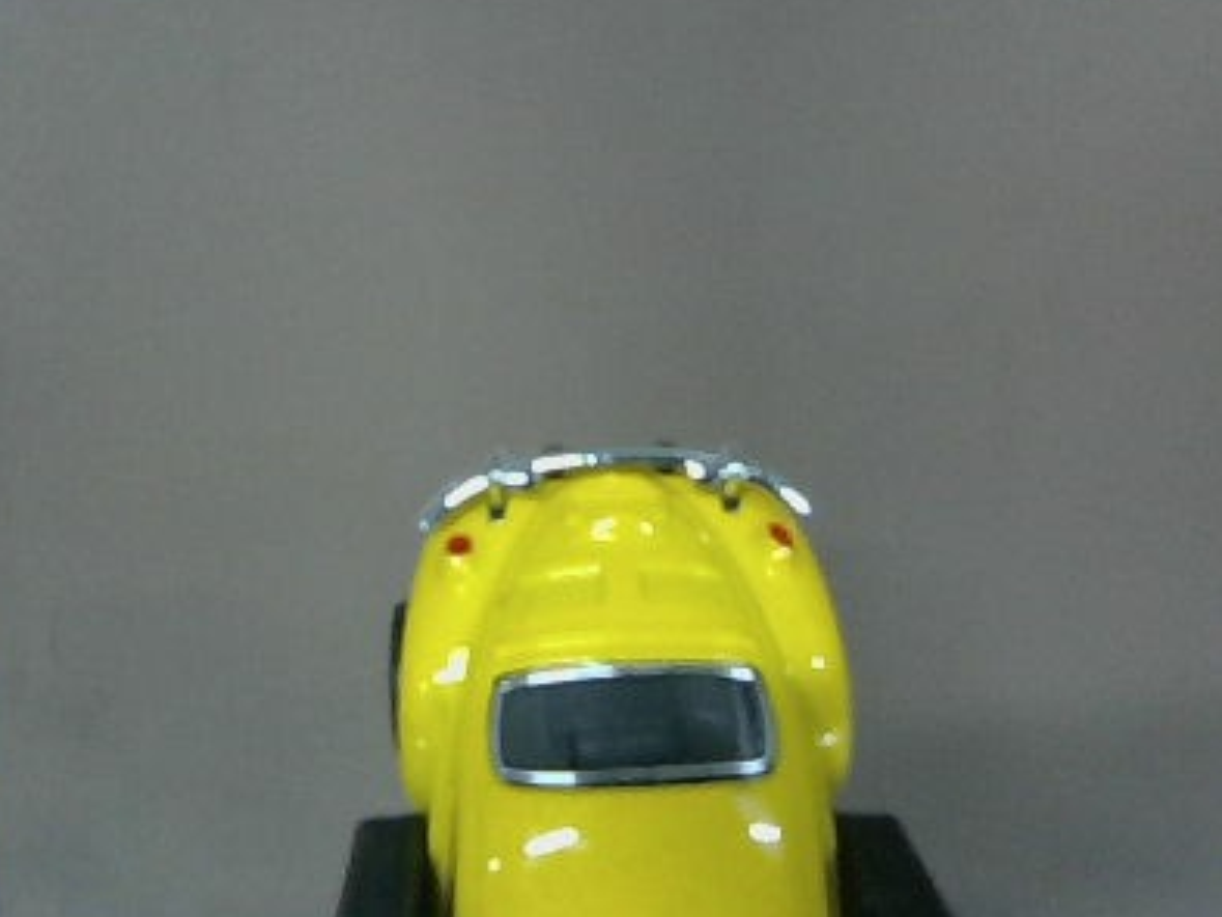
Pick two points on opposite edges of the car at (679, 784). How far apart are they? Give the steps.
True size ≈ 4.5 cm
Opposite edges: (405, 784), (841, 784)
Size in pixels = 841 - 405 = 436 px
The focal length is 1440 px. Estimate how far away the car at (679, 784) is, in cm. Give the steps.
Depth = focal length · true size / size in pixels = 1440 · 4.5 / 436 = 14.9 cm
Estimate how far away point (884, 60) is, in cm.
21.5
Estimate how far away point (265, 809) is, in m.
0.229
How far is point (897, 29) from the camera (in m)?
0.215
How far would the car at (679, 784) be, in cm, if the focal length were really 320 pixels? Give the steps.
Depth = focal length · true size / size in pixels = 320 · 4.5 / 436 = 3.3 cm
